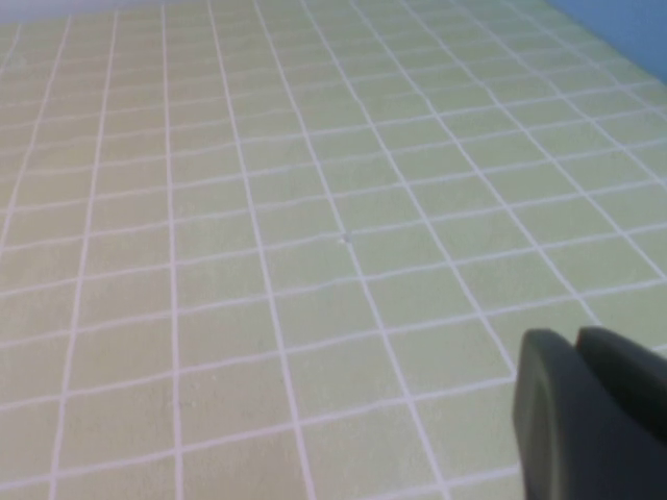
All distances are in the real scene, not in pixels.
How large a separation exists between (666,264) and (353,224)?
0.544 ft

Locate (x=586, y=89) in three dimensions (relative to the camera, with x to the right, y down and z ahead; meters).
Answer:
(0.188, -0.129, 0.472)

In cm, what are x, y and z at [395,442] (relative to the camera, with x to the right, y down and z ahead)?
(2.6, 7.3, 25.8)

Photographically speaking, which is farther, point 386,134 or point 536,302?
point 386,134

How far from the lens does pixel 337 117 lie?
1.511 feet

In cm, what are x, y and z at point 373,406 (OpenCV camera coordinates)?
(1.8, 6.2, 27.2)

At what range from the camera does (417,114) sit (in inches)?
18.04

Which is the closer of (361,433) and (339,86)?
(361,433)

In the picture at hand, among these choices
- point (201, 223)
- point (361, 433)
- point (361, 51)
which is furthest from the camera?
point (361, 51)

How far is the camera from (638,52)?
0.492 metres

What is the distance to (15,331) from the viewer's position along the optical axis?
12.40 inches

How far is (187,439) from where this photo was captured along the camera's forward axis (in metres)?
0.264

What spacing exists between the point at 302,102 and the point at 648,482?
44.1 centimetres

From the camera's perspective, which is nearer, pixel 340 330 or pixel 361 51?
pixel 340 330

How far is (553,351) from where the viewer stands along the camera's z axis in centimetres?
10.7

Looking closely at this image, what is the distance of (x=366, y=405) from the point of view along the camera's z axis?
0.272m

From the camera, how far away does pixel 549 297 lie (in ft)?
1.036

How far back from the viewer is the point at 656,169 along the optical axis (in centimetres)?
39.3

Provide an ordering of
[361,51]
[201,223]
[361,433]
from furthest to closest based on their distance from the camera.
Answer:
[361,51] → [201,223] → [361,433]

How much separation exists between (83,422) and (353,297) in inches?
5.39

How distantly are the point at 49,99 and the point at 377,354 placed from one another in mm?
368

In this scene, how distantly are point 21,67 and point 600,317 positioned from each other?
512 millimetres

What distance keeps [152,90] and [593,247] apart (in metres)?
0.355
